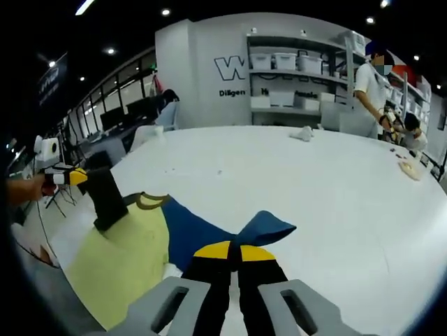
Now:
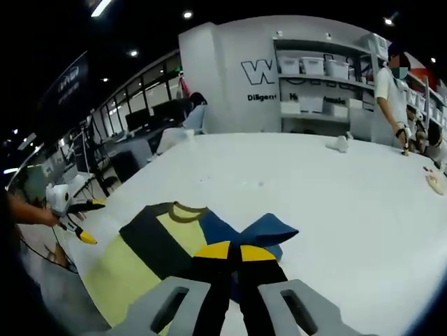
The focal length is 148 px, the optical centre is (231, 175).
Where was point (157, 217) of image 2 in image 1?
[127, 208]
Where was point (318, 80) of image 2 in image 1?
[290, 75]
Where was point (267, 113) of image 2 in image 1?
[237, 107]
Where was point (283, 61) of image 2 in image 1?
[256, 57]
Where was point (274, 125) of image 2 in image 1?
[244, 119]
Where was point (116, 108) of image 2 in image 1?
[92, 107]
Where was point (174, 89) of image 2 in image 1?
[148, 87]
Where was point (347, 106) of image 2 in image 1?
[319, 100]
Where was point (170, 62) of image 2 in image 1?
[145, 60]
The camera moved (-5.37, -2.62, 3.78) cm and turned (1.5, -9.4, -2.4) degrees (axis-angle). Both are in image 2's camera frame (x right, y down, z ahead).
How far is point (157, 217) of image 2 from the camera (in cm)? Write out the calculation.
In image 1: (127, 208)
Lens distortion: too large to triangulate
Depth ≈ 41.1 cm
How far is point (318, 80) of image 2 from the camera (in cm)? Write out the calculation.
In image 1: (290, 75)
Lens distortion: too large to triangulate
Depth ≈ 175.4 cm
